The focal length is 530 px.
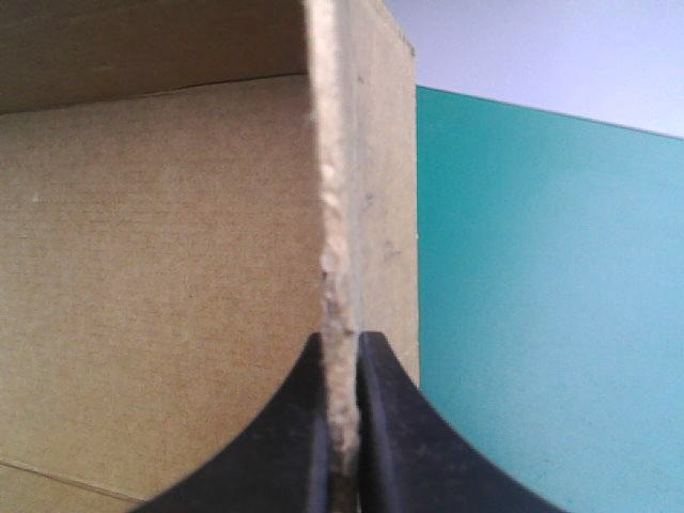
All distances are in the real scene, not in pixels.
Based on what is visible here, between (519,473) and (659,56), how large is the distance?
0.448 metres

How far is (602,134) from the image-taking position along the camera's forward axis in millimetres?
512

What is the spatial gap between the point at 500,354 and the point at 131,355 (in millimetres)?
291

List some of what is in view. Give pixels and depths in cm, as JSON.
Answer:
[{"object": "teal-green cover", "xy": [533, 300], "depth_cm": 44.4}, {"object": "board", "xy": [160, 246], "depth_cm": 24.0}]

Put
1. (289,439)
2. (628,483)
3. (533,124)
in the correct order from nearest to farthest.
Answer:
(289,439) < (628,483) < (533,124)

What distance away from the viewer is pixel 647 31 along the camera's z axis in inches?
22.68

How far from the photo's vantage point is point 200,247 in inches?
9.14

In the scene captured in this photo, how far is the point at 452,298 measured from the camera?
465mm

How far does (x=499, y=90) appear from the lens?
1.952 feet

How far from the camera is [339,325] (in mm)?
99

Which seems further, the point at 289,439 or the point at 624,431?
the point at 624,431

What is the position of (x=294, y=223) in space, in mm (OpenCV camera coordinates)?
(-19, -3, 218)

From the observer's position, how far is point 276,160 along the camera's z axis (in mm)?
218

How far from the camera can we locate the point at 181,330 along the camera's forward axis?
0.239m

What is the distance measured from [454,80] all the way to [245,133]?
17.97 inches

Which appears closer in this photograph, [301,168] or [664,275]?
[301,168]

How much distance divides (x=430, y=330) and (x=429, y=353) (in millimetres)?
20

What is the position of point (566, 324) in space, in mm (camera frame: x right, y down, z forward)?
(181, 74, 427)
